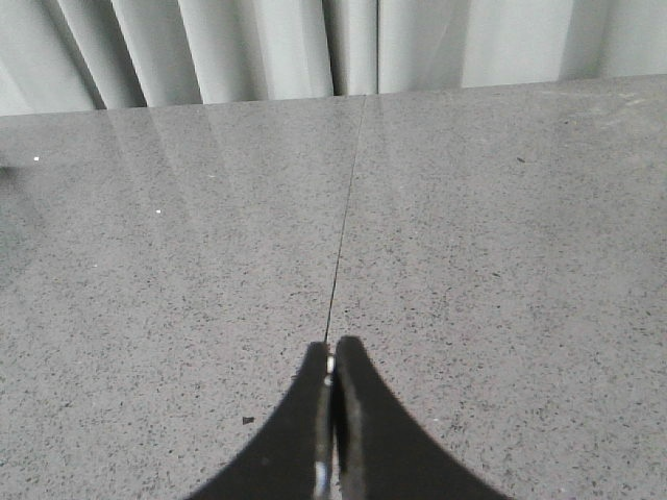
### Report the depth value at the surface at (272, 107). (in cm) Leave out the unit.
68.8

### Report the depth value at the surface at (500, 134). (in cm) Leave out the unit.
55.8

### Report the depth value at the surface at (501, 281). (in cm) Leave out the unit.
38.4

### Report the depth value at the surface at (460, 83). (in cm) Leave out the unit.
69.1

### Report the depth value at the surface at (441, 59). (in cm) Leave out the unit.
67.0

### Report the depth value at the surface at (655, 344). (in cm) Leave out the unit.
32.5

